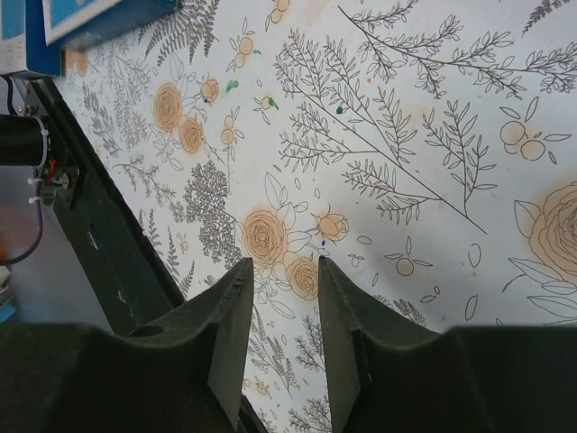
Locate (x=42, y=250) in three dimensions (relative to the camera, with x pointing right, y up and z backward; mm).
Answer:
(-375, -45, -534)

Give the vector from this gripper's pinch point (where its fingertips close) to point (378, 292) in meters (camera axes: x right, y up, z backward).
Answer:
(0.050, -0.020, -0.042)

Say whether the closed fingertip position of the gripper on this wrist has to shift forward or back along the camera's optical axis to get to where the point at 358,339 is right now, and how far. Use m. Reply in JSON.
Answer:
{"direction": "back", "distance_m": 0.081}

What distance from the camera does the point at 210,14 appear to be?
25.2cm

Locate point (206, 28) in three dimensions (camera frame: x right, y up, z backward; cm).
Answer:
(-6.0, 14.0, -25.6)

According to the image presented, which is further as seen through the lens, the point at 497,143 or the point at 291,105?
the point at 291,105

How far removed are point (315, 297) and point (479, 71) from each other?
0.477 feet

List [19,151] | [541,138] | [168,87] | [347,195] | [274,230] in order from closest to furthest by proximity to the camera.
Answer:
[541,138]
[347,195]
[274,230]
[168,87]
[19,151]

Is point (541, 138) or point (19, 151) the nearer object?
point (541, 138)

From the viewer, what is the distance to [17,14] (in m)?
0.398

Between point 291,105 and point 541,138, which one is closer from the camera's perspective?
point 541,138

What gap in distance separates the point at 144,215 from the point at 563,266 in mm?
314

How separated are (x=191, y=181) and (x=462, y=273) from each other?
20.7 centimetres

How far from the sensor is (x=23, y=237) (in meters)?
0.591

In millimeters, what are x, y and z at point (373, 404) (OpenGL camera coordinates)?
(15, -32, -60)

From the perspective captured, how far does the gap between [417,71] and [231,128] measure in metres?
0.131

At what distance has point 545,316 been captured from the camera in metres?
0.145

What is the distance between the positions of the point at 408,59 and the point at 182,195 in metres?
0.199

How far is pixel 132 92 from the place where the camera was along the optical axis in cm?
32.7

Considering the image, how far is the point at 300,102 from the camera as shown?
211mm

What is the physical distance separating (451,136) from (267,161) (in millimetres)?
113

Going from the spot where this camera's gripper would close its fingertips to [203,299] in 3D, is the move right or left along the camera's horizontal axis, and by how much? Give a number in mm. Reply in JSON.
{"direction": "left", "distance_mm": 22}

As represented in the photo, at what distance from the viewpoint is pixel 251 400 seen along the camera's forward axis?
0.867ft

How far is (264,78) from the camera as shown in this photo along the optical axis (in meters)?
0.226

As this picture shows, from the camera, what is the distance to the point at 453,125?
6.29 inches

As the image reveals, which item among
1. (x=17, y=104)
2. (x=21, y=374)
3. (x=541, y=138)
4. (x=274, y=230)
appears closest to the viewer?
(x=21, y=374)

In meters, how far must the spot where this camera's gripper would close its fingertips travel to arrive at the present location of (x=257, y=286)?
0.105
